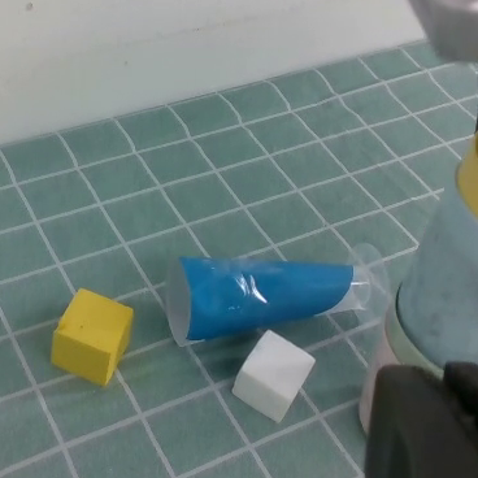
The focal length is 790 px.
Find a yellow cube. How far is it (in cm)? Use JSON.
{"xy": [90, 340], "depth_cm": 44.0}
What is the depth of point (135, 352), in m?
0.480
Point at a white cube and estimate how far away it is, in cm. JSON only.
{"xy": [276, 370], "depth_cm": 44.8}
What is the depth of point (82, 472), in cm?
42.5
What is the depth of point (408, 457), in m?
0.091
